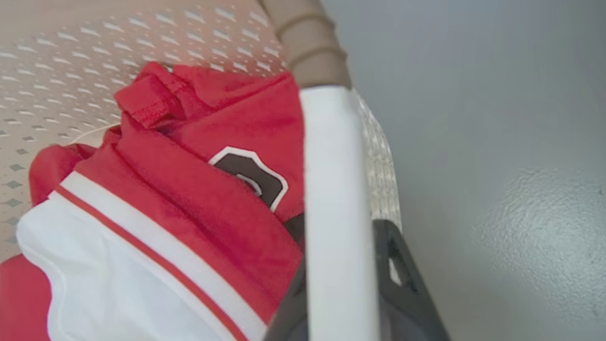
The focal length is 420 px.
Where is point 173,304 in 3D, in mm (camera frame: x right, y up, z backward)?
(-51, -54, -165)

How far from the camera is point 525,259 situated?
0.219m

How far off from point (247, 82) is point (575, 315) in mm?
209

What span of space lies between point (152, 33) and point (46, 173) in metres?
0.099

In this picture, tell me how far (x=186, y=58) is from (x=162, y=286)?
101 mm

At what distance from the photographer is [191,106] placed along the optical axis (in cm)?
19.5

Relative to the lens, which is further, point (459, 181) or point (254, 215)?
point (459, 181)

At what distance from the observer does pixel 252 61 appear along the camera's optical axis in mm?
188

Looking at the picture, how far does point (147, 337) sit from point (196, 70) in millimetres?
117

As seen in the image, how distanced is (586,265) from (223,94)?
206 millimetres

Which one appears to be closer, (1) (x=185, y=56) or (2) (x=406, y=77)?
(1) (x=185, y=56)

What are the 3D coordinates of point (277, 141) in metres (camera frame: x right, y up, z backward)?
(-0.011, 0.012, -0.185)

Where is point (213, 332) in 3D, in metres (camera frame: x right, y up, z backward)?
(-0.034, -0.062, -0.158)

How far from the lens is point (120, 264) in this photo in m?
0.176

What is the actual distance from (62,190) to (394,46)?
0.203 m

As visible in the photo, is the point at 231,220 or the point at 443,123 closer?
the point at 231,220

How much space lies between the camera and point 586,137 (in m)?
0.216

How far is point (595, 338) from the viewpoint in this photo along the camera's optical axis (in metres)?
0.200

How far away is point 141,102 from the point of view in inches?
7.72

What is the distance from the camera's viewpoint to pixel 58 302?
18.9 cm

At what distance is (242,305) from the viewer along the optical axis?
159mm
